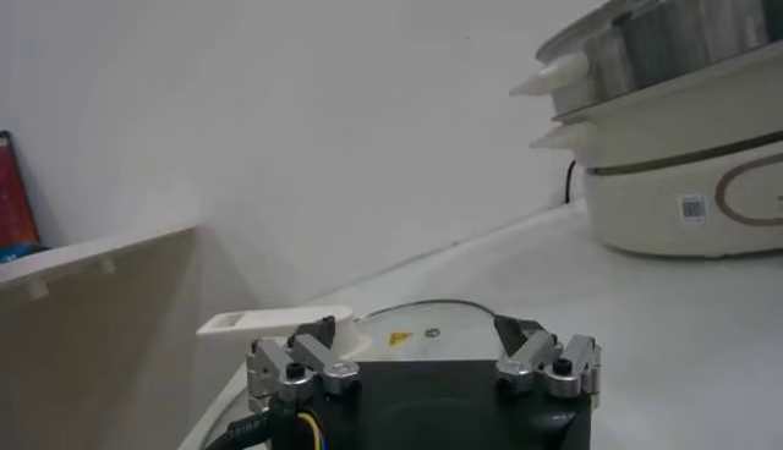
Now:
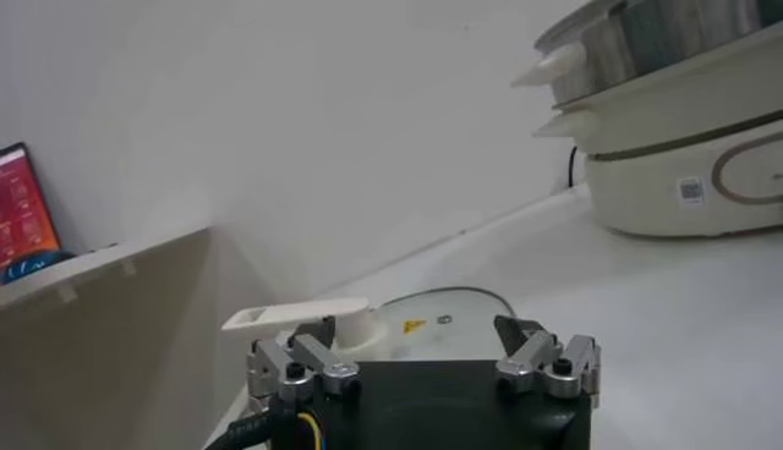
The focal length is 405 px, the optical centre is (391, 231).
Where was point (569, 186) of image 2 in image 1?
[565, 202]
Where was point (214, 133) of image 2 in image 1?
[206, 132]
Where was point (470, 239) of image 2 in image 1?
[462, 251]
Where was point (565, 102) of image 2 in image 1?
[565, 113]
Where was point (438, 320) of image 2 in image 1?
[425, 334]
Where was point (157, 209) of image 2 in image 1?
[142, 207]
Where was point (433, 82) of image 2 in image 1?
[431, 91]
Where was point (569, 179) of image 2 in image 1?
[566, 195]
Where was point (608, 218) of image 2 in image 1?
[605, 234]
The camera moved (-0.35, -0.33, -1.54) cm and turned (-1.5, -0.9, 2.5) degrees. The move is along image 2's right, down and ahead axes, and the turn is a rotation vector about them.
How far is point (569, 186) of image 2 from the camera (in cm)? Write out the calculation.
Match in image 1: (565, 202)
Lens distortion: small
With the camera's turn undone = (565, 202) rotated by (1.5, 0.9, -2.5) degrees = (571, 183)
Parallax in y = 183 - 186 = -3 px, too small to triangulate
Depth by eye ≈ 70.9 cm
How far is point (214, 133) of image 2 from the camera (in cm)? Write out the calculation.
Match in image 1: (206, 132)
Lens distortion: small
With the camera's turn undone = (206, 132) rotated by (1.5, 0.9, -2.5) degrees = (208, 129)
Parallax in x = 208 - 214 = -6 px, too small to triangulate
Depth by eye ≈ 71.3 cm
